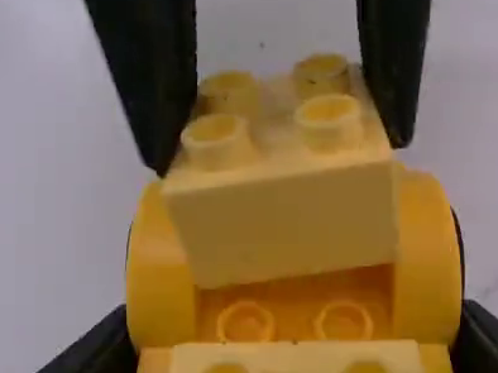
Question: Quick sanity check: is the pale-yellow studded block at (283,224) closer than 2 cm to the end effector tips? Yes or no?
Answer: no

